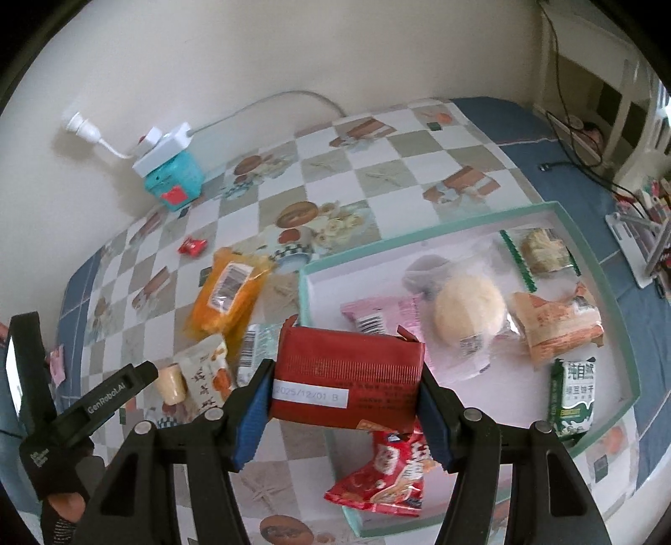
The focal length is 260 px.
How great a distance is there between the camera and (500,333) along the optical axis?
158 millimetres

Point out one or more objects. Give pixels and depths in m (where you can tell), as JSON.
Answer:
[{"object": "tray", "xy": [621, 336]}, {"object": "red packet", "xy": [348, 377], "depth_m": 0.098}]

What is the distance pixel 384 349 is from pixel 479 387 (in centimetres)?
13.2

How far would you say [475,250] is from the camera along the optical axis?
0.224m

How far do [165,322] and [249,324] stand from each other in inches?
5.38

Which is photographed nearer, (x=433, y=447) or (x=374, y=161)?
(x=433, y=447)

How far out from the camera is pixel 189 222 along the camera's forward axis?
34.8cm

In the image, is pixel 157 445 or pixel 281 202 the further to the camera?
pixel 281 202

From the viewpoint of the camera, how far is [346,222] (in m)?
0.271

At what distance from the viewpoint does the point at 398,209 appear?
0.264 m

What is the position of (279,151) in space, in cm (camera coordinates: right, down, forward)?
(-9.7, -23.1, 36.2)

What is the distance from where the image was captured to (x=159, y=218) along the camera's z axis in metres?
0.384

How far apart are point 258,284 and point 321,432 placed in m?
0.150

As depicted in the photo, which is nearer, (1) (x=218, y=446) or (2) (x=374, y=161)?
(1) (x=218, y=446)

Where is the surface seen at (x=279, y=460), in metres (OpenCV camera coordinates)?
(-0.053, 0.144, 0.187)

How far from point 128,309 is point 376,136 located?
471mm

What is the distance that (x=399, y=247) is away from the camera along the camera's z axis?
0.746 ft

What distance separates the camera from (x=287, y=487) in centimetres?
17.5
